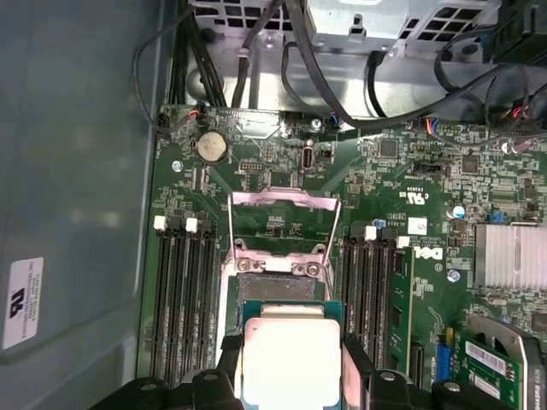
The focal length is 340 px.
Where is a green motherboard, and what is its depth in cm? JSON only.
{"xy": [399, 184], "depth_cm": 23.5}
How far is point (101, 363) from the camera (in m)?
0.184
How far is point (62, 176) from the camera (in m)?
0.137
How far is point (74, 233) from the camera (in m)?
0.150
